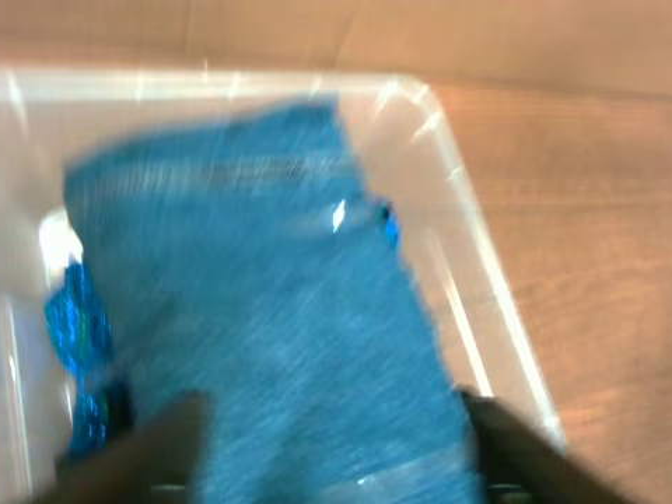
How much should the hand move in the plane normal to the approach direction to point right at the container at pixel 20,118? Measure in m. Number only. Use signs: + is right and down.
[-0.155, -0.035]
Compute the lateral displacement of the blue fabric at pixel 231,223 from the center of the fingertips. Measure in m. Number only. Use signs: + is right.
-0.059
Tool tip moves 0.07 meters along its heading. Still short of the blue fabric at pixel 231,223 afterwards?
yes
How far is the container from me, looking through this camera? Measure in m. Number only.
0.216
